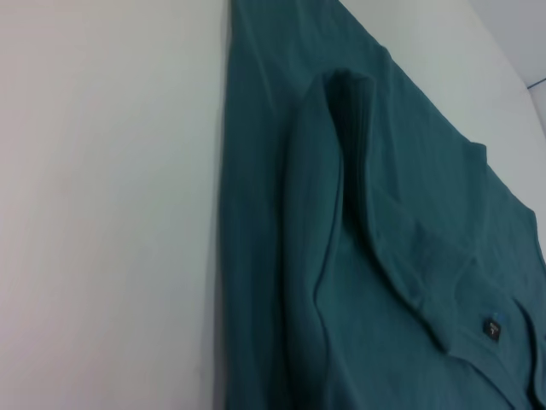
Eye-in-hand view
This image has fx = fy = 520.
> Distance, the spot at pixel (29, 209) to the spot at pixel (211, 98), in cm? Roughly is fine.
12 cm
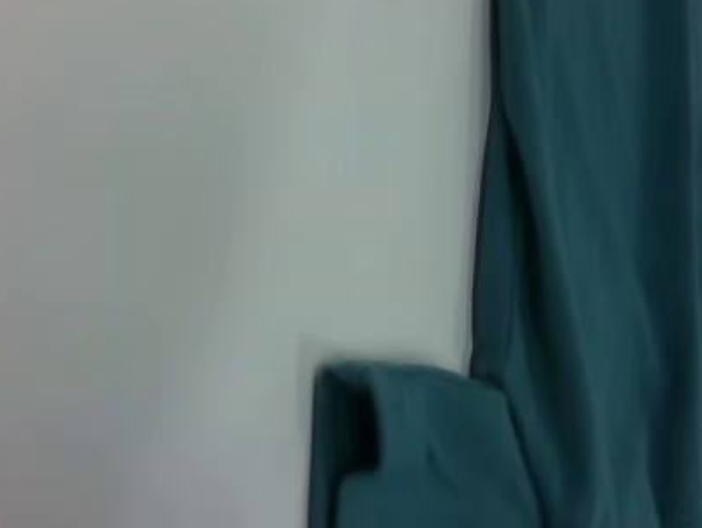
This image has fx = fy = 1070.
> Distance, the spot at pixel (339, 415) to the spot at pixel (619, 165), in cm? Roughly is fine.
21 cm
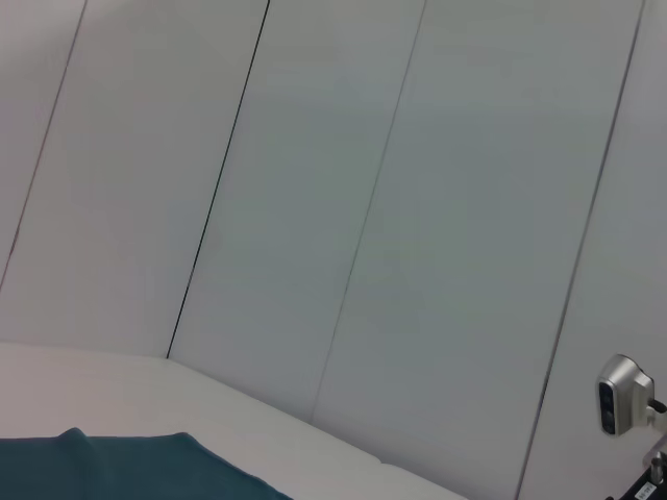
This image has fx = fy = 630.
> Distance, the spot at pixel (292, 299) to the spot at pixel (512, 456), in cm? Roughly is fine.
48 cm
